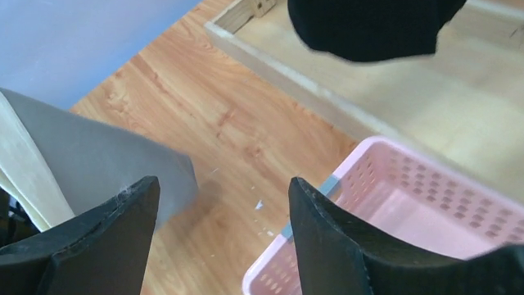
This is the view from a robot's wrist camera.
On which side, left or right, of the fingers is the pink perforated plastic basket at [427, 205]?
right
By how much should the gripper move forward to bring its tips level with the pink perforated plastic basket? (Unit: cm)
11.1 centimetres
